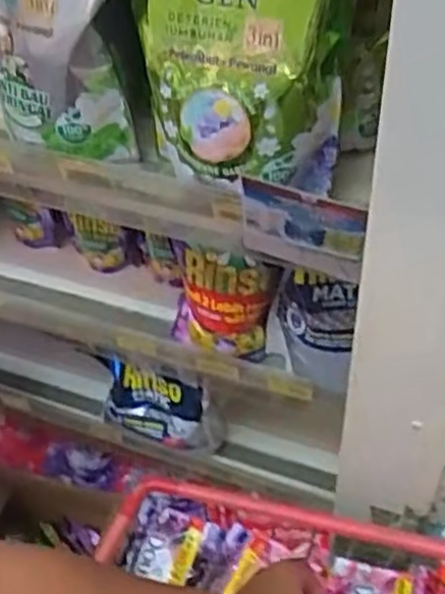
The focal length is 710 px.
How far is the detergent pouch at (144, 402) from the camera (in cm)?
95.4
